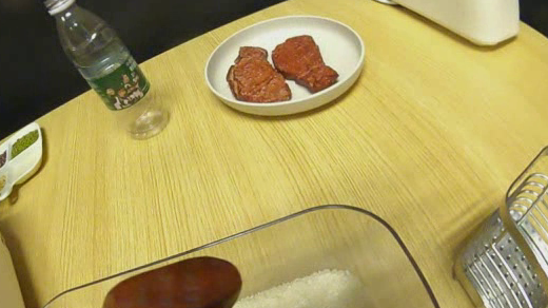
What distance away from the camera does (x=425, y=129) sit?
317 millimetres

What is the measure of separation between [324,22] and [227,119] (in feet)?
0.695

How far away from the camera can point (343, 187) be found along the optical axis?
0.974 ft

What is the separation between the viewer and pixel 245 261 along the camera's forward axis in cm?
26.5

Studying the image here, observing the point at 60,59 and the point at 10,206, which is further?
the point at 60,59

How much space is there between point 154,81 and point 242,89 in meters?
0.192

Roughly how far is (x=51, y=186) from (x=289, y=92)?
34.7cm

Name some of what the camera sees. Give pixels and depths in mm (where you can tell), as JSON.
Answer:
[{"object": "wire chopstick holder", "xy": [536, 239]}, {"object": "water bottle", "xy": [103, 62]}, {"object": "wooden table", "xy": [305, 166], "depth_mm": 323}, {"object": "small divided dish", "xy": [10, 160], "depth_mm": 442}]

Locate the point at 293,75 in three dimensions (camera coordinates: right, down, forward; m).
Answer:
(0.028, -0.103, 0.396)

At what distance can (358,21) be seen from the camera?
1.565 ft

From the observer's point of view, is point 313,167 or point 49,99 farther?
point 49,99

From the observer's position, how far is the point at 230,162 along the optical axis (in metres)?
0.348

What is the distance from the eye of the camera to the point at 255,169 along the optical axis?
0.333m

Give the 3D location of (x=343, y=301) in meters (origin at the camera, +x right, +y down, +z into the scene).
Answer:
(0.056, 0.109, 0.211)

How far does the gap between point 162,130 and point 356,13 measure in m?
0.372

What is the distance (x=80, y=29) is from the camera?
0.286m

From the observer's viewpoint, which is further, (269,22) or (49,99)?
(49,99)

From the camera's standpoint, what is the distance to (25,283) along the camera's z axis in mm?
278
